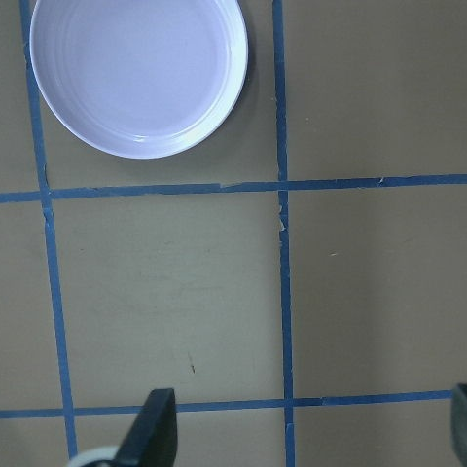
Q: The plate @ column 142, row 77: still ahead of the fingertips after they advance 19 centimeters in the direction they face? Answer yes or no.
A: yes
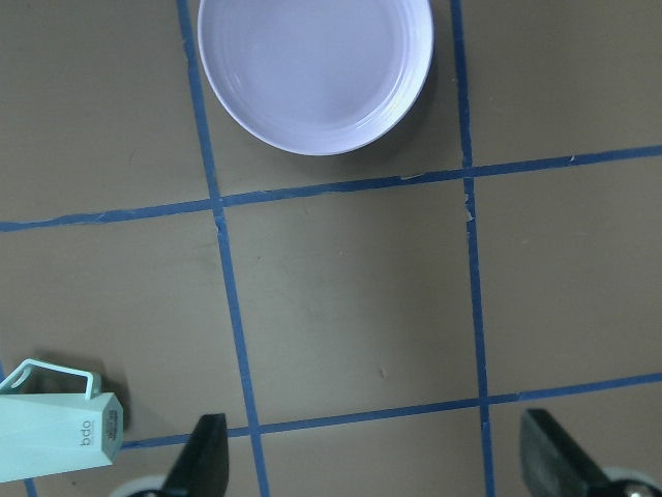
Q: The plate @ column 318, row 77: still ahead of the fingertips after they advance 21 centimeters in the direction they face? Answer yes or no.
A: yes
